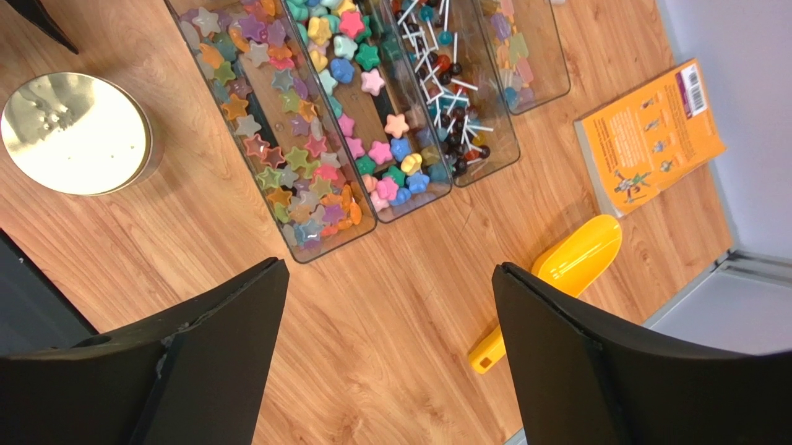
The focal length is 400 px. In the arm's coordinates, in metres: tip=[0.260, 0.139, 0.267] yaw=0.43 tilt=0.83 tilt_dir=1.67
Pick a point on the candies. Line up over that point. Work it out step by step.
Candies: pixel (306, 176)
Spot straight below the gripper: (308, 213)
Gap right in the image ~ 0.002 m
Gap up in the image ~ 0.035 m
Image right, in the arm's axes = (cos(yaw), sin(yaw)) = (cos(0.43), sin(0.43)) = (0.909, 0.417)
Image up, in the arm's axes = (-sin(yaw), cos(yaw)) = (-0.417, 0.909)
Move = gap right * image right + gap up * image up = 0.002 * (0.909, 0.417) + 0.035 * (-0.417, 0.909) = (-0.013, 0.033) m
New position = tip + move = (0.260, 0.139) + (-0.013, 0.033) = (0.247, 0.172) m
Distance to move = sqrt((-0.013)**2 + 0.033**2) = 0.035 m
Lined up before moving (within 0.02 m)? 0.035 >= 0.02, so no
